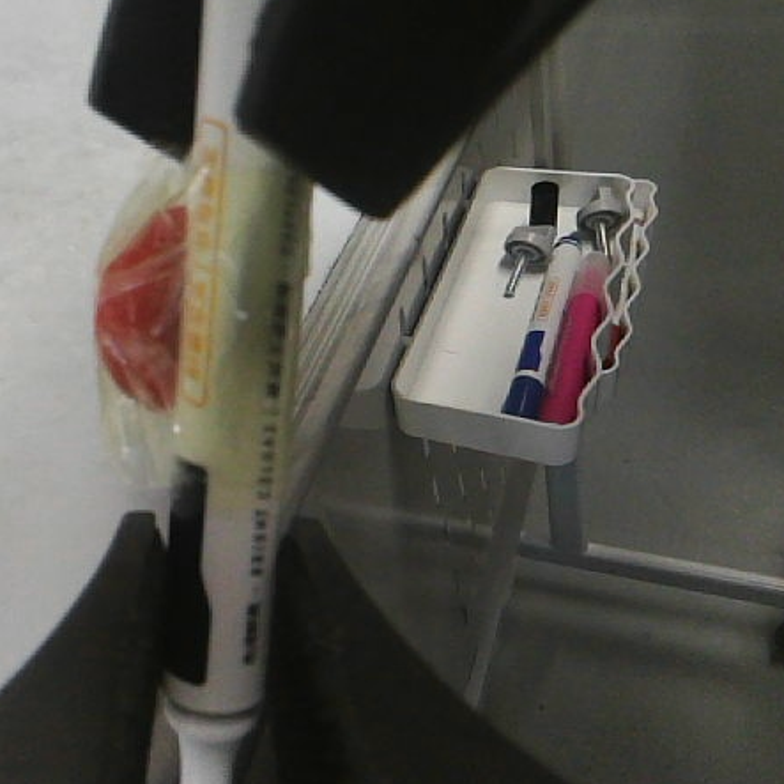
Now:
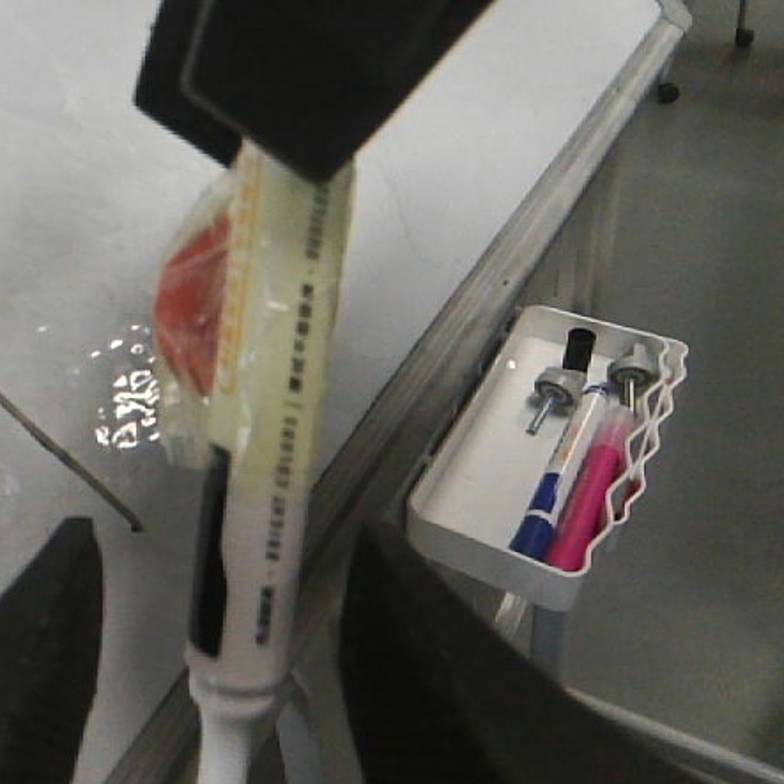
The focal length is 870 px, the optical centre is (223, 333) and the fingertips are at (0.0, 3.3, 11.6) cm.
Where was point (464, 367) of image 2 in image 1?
[406, 245]
